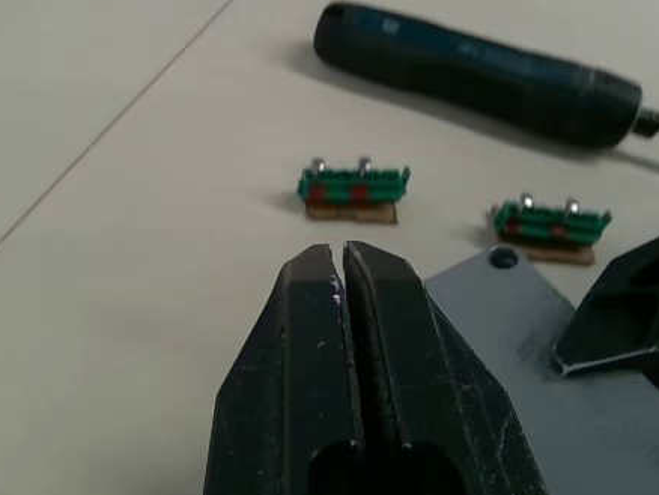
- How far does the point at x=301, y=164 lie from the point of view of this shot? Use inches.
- Approximately 11.3 inches.
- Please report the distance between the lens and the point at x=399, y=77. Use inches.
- Approximately 12.6 inches.
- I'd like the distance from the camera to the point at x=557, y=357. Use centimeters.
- Approximately 13.4 centimeters.
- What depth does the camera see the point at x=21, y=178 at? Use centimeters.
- Approximately 24.9 centimeters.
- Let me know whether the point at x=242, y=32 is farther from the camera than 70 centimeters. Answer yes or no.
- No.
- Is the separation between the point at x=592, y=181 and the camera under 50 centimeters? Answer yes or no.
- Yes.
